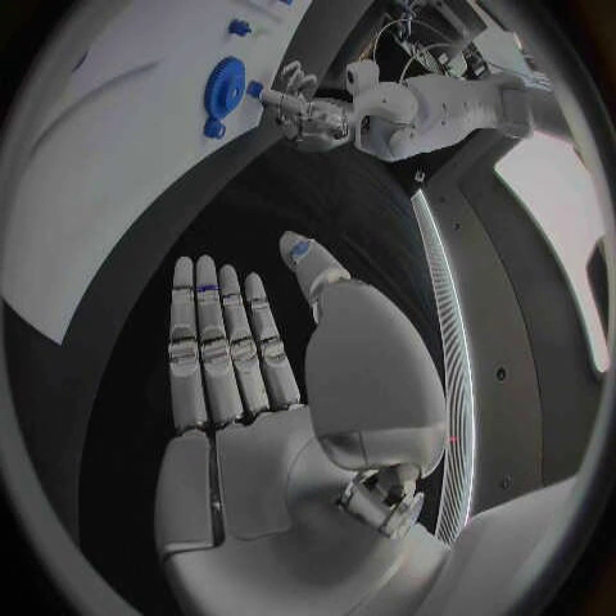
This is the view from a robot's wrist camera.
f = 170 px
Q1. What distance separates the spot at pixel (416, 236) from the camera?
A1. The depth is 1.675 meters.

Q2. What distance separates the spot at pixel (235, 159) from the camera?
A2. The depth is 0.287 meters.

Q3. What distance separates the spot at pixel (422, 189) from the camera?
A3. The depth is 2.069 meters.

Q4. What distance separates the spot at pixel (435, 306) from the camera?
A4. The depth is 1.361 meters.

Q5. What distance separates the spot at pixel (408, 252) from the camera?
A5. The depth is 1.379 meters.

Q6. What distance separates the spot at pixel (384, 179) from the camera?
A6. The depth is 1.807 meters.

